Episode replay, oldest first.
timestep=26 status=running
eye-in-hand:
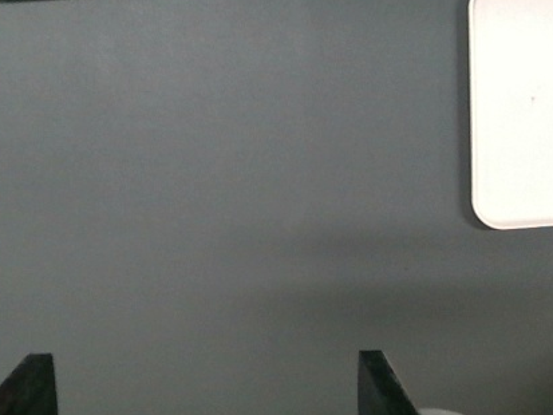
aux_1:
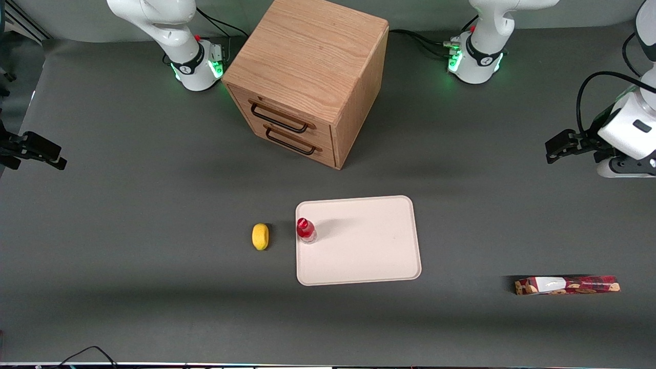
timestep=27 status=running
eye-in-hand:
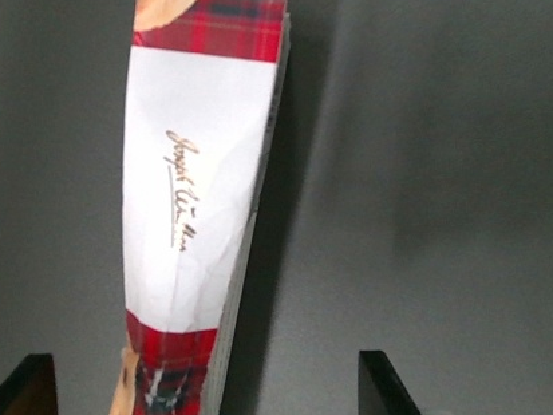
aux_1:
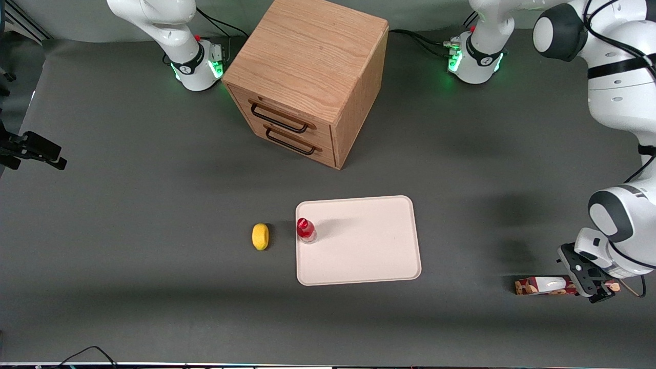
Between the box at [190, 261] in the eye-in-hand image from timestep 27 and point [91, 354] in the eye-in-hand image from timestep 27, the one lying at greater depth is point [91, 354] in the eye-in-hand image from timestep 27.
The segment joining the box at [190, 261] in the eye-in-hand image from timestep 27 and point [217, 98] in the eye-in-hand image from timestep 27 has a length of 4.3 cm.
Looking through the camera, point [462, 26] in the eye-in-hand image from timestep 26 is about 53.6 cm away.
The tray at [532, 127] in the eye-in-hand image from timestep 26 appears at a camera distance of 55.7 cm.
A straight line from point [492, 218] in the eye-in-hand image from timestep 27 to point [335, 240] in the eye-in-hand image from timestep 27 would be 6.1 cm long.
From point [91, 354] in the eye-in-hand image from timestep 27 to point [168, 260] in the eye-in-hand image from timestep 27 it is 12.7 cm.
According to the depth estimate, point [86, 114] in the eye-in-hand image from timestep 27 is 21.9 cm from the camera.
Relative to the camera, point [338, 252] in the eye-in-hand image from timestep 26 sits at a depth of 57.8 cm.
